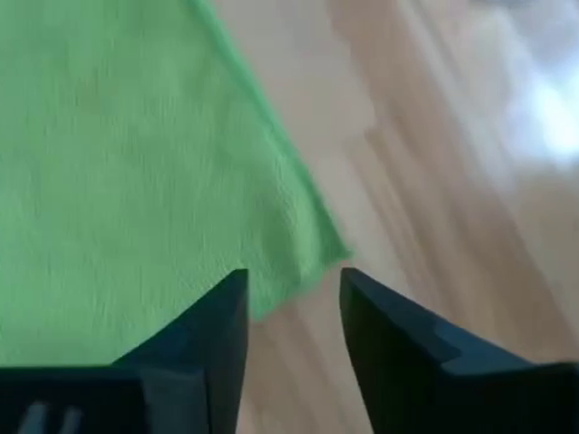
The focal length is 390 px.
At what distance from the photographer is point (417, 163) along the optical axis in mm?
196

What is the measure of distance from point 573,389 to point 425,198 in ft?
0.535

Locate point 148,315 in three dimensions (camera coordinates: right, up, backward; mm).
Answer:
(-58, -41, -157)

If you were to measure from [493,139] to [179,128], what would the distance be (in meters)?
0.157

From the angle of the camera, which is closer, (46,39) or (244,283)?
(244,283)

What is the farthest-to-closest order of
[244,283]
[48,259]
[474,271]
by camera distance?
[474,271] > [48,259] > [244,283]

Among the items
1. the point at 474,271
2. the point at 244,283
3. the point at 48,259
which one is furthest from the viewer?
the point at 474,271

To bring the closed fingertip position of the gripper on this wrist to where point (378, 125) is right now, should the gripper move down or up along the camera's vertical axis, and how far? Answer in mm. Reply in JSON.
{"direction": "up", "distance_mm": 63}

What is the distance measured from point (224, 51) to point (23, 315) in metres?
0.141

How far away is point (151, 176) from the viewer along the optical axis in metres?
0.163

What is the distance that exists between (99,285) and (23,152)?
0.206ft

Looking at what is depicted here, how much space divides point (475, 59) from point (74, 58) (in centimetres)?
19.6

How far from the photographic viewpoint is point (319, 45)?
0.621 feet

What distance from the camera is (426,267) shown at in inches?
7.52

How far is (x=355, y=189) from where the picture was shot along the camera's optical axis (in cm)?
18.6

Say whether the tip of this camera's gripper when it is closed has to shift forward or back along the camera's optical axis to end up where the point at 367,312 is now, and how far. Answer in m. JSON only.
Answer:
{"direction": "back", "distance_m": 0.024}

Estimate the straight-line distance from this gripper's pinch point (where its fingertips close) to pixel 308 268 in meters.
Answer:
0.067

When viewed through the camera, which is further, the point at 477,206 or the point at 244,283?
the point at 477,206

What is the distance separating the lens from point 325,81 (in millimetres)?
188

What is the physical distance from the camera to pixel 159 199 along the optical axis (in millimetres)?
163

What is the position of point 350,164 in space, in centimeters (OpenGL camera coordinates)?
(2.8, 2.5, -18.7)

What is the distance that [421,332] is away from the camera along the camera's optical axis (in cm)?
7.0

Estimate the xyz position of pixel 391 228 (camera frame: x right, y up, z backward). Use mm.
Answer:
(47, -5, -189)

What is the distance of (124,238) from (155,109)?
0.057 metres

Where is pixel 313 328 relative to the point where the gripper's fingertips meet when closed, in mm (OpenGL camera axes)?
(9, -30, -65)

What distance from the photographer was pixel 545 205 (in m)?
0.212
